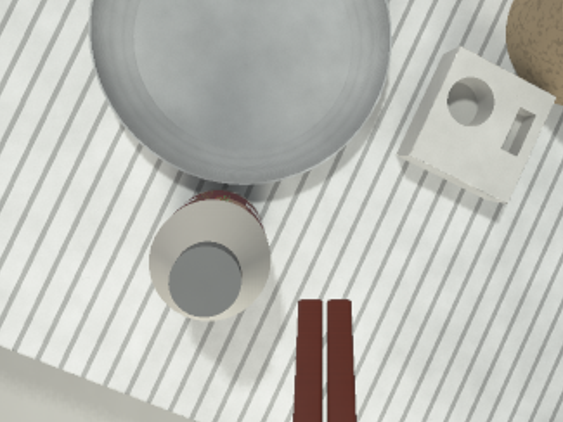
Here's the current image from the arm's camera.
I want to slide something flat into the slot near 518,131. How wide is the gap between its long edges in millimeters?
13

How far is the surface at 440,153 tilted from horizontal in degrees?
0

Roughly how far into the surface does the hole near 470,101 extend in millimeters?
26

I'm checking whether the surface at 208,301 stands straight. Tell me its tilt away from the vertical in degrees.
90

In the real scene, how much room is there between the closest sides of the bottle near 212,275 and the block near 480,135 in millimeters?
103

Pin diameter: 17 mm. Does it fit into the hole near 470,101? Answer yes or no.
yes

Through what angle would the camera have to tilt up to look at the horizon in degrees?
83

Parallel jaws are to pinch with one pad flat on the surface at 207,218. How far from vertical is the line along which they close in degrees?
60

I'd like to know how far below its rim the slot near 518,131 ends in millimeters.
16

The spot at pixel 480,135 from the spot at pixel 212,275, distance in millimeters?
211

